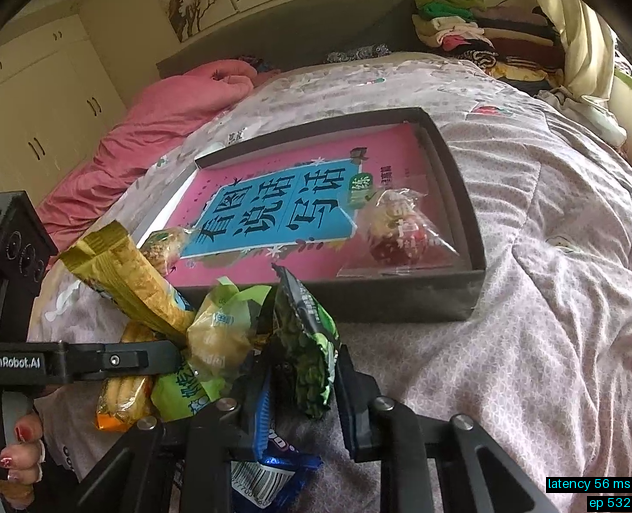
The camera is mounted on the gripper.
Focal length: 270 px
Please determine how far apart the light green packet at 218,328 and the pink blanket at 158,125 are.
The light green packet at 218,328 and the pink blanket at 158,125 are 77.9 centimeters apart.

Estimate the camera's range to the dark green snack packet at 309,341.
The estimated depth of the dark green snack packet at 309,341 from the camera is 9.2 centimeters.

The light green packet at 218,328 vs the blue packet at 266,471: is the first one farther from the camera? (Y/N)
Y

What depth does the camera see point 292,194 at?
The z-distance from the camera to point 292,194 is 23.0 centimeters.

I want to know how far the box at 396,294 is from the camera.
Relative to the camera, the box at 396,294 sits at a depth of 11.2 centimeters.

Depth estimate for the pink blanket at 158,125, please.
The range from the camera to the pink blanket at 158,125 is 61.1 centimeters.

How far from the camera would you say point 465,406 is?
Point 465,406 has a depth from the camera of 8.6 centimeters.

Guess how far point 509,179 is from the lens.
Point 509,179 appears at a camera distance of 17.3 centimeters.

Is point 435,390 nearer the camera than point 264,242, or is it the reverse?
Of the two, point 435,390 and point 264,242, the one nearest the camera is point 435,390.

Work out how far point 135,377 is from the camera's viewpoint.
From the look of it, point 135,377 is 10.9 centimeters from the camera.

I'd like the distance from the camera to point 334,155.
The photo places point 334,155 at a depth of 26.1 centimeters.

